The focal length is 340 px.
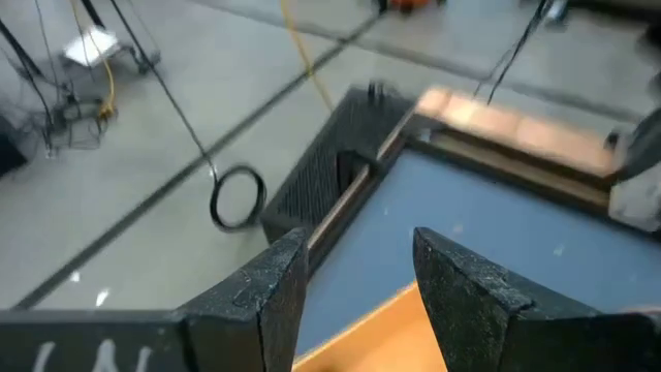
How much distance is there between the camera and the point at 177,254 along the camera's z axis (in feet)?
4.561

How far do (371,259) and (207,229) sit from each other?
121.9cm

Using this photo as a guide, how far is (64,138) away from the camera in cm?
192.4

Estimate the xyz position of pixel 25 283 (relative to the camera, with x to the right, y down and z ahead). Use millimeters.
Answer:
(-1239, 378, 1331)

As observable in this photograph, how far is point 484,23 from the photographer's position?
2.552 meters

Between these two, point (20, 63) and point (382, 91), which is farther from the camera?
point (20, 63)

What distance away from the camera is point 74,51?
2211 mm

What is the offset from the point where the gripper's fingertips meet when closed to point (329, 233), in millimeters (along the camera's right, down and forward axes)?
(-14, 36, 314)

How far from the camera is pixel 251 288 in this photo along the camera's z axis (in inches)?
2.63

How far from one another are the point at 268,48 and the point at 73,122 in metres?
1.360

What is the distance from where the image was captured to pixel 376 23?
8.716 feet

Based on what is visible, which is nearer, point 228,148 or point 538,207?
point 538,207

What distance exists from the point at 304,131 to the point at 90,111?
1.374m

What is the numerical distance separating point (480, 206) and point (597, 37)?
8.869ft

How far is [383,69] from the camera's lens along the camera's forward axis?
221.5 cm

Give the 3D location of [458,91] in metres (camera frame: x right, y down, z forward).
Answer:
(0.753, -0.593, 2.014)

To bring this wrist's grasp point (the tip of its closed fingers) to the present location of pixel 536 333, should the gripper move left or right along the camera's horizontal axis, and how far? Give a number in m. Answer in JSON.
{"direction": "right", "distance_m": 0.022}

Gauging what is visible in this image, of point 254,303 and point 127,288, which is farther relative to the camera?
point 127,288

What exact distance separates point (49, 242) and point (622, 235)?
6.337 ft

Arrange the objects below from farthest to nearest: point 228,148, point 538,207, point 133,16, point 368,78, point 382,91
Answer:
point 133,16
point 368,78
point 228,148
point 382,91
point 538,207

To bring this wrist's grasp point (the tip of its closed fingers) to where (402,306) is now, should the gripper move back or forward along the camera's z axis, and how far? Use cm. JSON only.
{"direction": "forward", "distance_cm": 21.4}

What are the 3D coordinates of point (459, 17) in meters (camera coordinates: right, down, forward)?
(1.000, -1.372, 2.638)

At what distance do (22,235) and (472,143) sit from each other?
75.02 inches

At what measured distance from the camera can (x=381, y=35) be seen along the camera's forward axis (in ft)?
8.250

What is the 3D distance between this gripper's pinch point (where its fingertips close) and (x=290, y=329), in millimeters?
36

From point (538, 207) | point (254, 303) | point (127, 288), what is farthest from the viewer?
point (127, 288)

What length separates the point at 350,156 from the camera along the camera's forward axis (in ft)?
1.609
